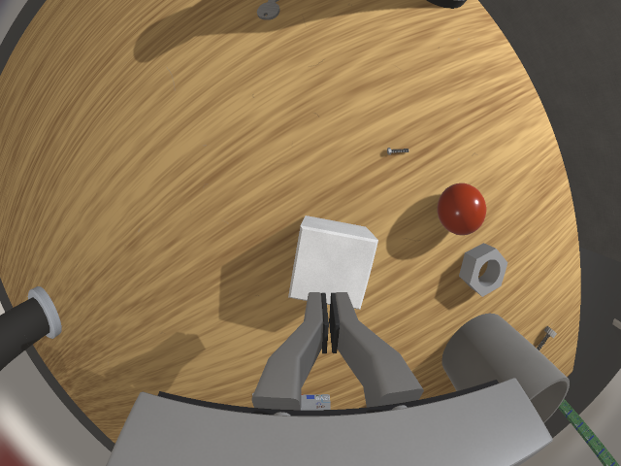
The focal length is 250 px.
How far away from the viewer does the bolt at [397, 150] sit?
a) 2.6 cm b) 9.4 cm c) 17.8 cm d) 4.9 cm
c) 17.8 cm

Along the viewing direction, how far away is the cube at [332, 259]?
a) 15.1 cm b) 7.4 cm
a) 15.1 cm

Need depth of the nut at [491, 272] from the camera.
a) 18.8 cm b) 10.3 cm
a) 18.8 cm

For this image, determine the depth of the mug at [503, 360].
a) 25.9 cm b) 14.3 cm
b) 14.3 cm

What's the distance to the key at [269, 10] from the camera position?
a) 23.1 cm b) 15.6 cm c) 10.5 cm
b) 15.6 cm

Depth-wise, the ball at [461, 209] or the point at [154, 116]: which comes first?
a) the ball at [461, 209] b) the point at [154, 116]
a) the ball at [461, 209]

In this picture, how far from the camera is the point at [488, 300]?
a) 41.8 cm b) 20.3 cm
b) 20.3 cm

